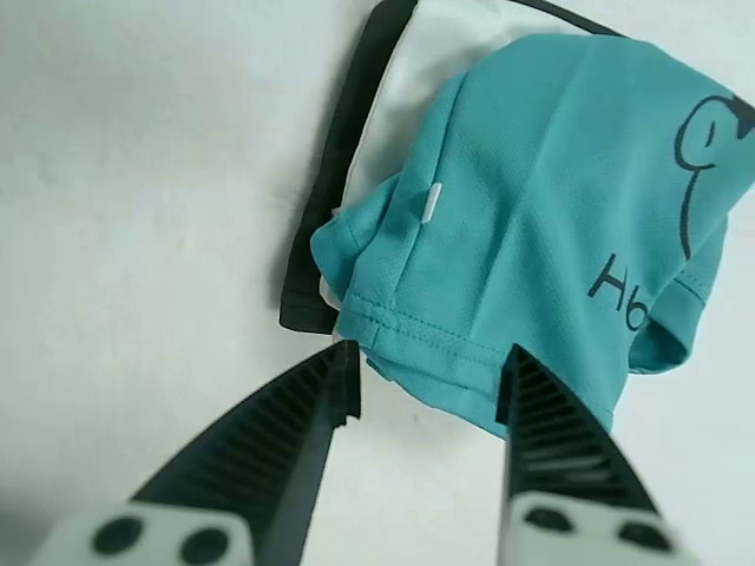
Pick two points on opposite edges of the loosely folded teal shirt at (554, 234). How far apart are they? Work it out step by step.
Actual span ≈ 15.6 cm
Edges: (413, 394), (698, 73)
Span in pixels = √((698 − 413)² + (394 − 73)²) = 429 px
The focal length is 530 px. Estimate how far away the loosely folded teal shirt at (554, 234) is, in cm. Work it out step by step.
Distance from the camera = focal length × actual span / span in pixels = 530 × 15.6 / 429 = 19.3 cm
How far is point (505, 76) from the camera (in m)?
0.192
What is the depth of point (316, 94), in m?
0.244
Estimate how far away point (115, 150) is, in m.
0.236
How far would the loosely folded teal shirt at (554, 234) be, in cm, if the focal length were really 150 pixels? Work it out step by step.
Distance from the camera = focal length × actual span / span in pixels = 150 × 15.6 / 429 = 5.5 cm
